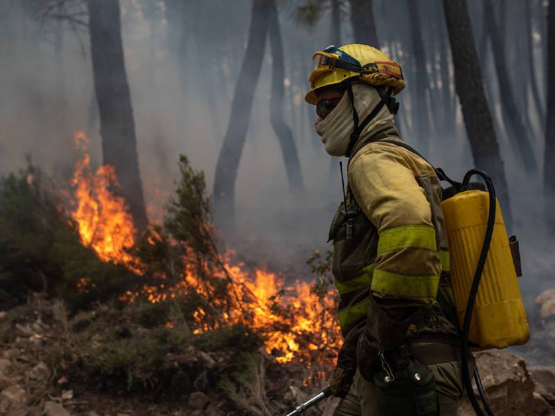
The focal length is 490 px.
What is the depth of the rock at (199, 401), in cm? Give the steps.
Edge pixels: (188, 400), (208, 400)
True size ≈ 17.0 cm
Size in the image = 208 - 188 = 20 px
Depth = focal length × true size / size in the image = 490 × 17.0 / 20 = 416.5 cm
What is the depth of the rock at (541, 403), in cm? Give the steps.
Edge pixels: (534, 391), (534, 415)
True size ≈ 17.6 cm
Size in the image = 415 - 391 = 24 px
Depth = focal length × true size / size in the image = 490 × 17.6 / 24 = 359.3 cm
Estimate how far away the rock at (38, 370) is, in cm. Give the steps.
Edge pixels: (30, 379), (45, 364)
True size ≈ 19.0 cm
Size in the image = √((45 - 30)² + (379 - 364)²) = 21 px
Depth = focal length × true size / size in the image = 490 × 19.0 / 21 = 443.3 cm
